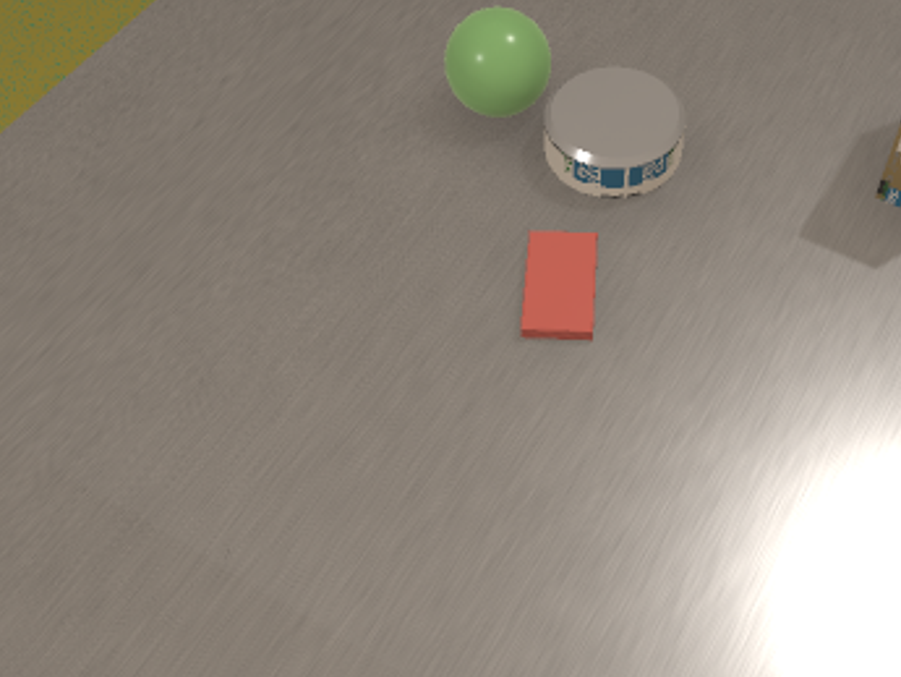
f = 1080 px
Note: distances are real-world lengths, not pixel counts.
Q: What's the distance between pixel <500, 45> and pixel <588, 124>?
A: 0.070 meters
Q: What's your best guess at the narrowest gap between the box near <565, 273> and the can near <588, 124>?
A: 0.031 meters
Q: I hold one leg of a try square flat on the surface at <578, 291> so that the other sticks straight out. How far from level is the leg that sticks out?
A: 90°
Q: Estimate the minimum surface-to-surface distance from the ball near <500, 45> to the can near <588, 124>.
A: 0.009 meters
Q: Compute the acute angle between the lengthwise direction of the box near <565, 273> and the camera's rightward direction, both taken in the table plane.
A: 84°
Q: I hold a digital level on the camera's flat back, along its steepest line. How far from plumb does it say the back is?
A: 55°
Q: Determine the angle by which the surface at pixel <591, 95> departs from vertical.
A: 90°
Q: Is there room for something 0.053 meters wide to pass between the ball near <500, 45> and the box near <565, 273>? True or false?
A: true
